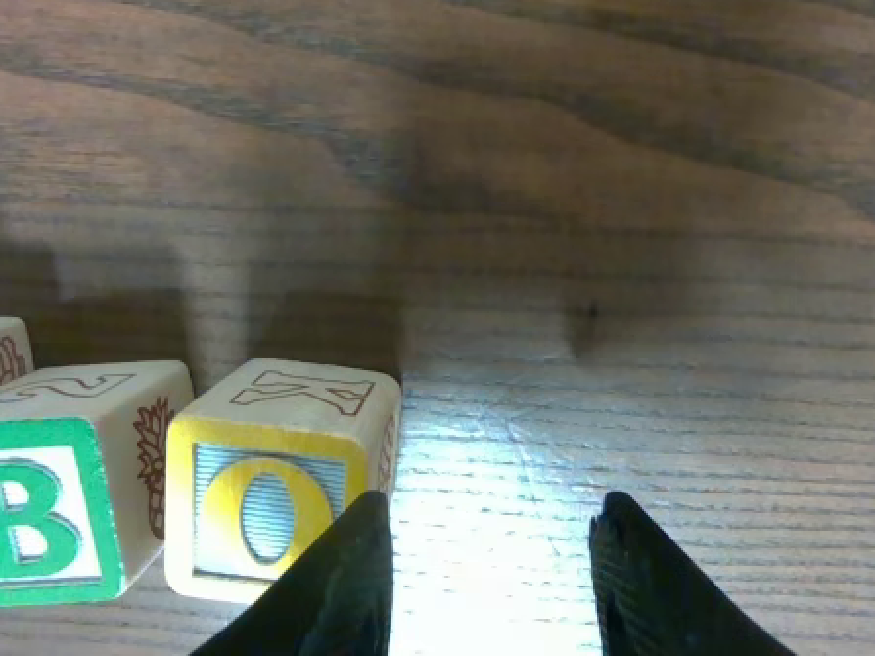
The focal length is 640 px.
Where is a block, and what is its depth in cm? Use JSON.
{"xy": [36, 461], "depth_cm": 9.3}
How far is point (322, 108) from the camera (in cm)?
11.2
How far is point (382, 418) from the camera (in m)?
0.11
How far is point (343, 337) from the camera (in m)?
0.12
